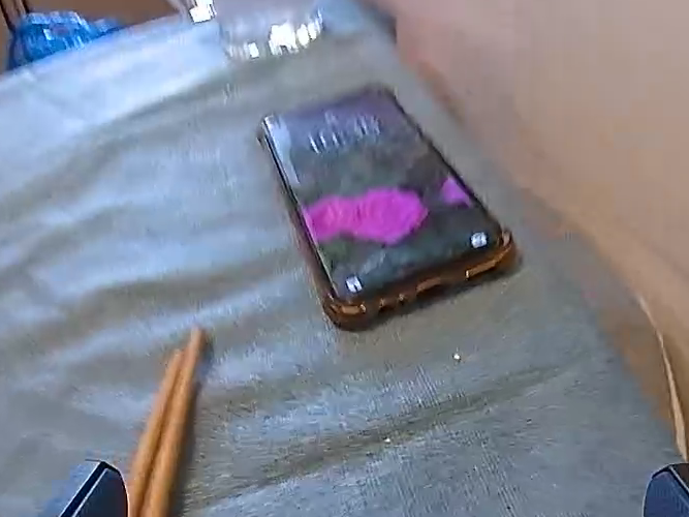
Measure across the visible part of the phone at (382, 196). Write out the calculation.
Actual span ≈ 7.7 cm
Edges: (296, 228), (455, 170)
Span in the image = sqrt((455 - 296)^2 + (228 - 170)^2) = 169 px
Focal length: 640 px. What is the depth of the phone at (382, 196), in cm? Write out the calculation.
Distance from the camera = focal length * actual span / span in the image = 640 * 7.7 / 169 = 29.2 cm
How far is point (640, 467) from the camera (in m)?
0.185
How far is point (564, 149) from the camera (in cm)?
50.2
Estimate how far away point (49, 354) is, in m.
0.251
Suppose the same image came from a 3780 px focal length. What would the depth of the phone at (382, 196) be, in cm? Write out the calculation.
Distance from the camera = focal length * actual span / span in the image = 3780 * 7.7 / 169 = 172.2 cm
